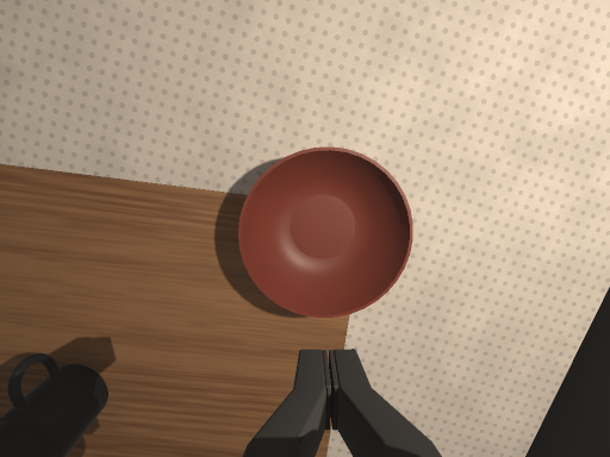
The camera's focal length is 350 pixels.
(1) Is the spot at (313, 57) farther from the camera than the spot at (230, 329)?
Solution: no
(2) Any idea how far the mug at (50, 408) is from the spot at (462, 454)? Roughly is fine.
Solution: 0.46 metres
(3) How far away does the mug at (50, 408) sit from the point where this was shot? Roughly is fine.
Solution: 0.33 metres
